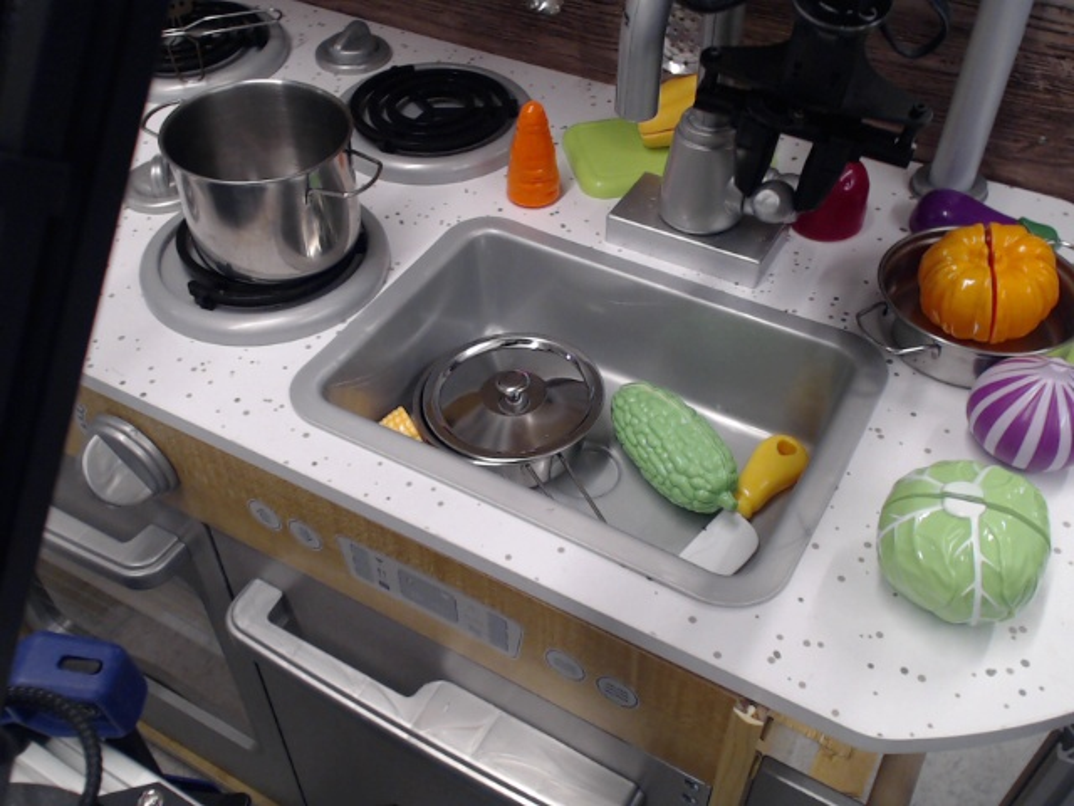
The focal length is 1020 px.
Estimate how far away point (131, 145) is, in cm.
14.7
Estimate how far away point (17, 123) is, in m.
0.132
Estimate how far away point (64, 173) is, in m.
0.140
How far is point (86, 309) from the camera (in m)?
0.154
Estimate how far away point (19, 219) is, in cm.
13.8
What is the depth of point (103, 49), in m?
0.136
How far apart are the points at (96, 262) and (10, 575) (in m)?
0.055
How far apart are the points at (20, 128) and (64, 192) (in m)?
0.011
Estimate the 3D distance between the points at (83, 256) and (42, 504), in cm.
4.3
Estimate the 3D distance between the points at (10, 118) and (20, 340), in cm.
3.3
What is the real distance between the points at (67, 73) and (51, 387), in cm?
4.8
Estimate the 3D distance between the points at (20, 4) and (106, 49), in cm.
1.2
